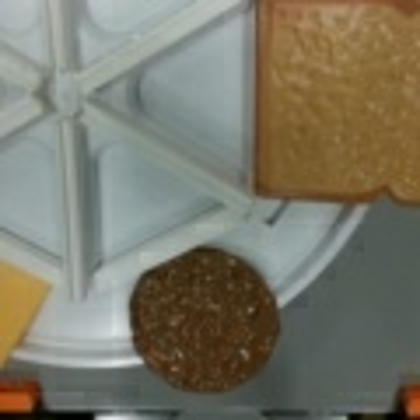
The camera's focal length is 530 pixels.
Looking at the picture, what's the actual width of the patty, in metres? 0.070
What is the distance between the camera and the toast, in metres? 0.203
